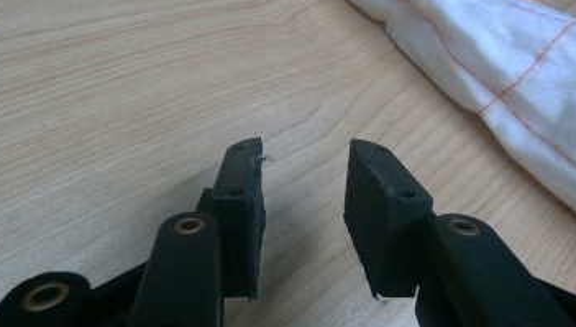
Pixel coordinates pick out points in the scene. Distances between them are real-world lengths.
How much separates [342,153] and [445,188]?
0.043 metres

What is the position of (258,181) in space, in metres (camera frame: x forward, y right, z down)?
(0.090, -0.008, 0.005)

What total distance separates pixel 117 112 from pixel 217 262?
9.2 centimetres

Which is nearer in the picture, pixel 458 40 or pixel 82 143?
pixel 82 143

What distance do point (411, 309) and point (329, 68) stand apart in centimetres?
10.4

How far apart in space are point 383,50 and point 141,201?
0.133 m

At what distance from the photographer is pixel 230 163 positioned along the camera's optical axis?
0.287 ft

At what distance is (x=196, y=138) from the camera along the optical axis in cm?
13.0

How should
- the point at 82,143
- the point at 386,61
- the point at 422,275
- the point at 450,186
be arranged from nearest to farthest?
the point at 422,275
the point at 82,143
the point at 450,186
the point at 386,61

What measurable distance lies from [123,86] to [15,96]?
0.121ft

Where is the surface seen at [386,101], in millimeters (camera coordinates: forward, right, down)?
(161, 44, -28)

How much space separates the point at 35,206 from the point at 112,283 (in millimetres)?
62

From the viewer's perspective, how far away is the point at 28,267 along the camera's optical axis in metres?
0.098

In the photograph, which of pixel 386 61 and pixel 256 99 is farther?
pixel 386 61

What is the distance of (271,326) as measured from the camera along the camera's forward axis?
0.344 ft

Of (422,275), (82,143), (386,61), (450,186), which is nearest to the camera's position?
(422,275)

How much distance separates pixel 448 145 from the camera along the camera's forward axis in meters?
0.156

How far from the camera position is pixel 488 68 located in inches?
6.27

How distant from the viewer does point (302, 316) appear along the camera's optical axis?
0.108 metres

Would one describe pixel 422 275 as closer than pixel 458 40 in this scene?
Yes

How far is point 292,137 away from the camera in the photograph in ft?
0.460

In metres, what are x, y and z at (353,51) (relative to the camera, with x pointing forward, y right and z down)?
(0.173, 0.032, -0.054)

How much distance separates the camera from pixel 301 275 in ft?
0.375
